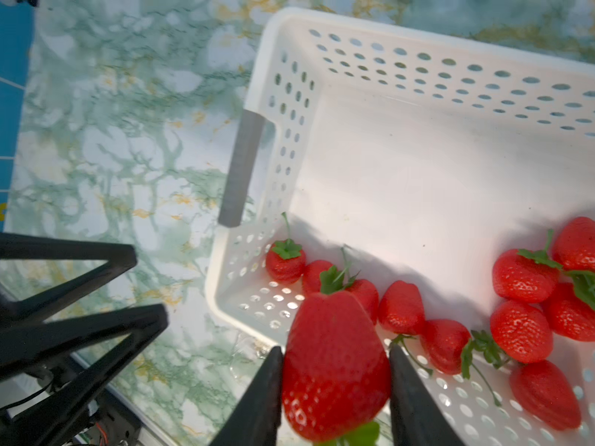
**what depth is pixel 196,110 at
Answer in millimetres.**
About 288 millimetres.

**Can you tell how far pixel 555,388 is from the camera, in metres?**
The camera is 0.16 metres from pixel 555,388.

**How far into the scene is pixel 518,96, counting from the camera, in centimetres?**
I'd estimate 14 centimetres.

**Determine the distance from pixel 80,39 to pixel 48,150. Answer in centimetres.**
approx 15 centimetres

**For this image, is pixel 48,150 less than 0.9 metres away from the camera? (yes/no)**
Yes

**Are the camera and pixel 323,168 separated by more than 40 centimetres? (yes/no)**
No

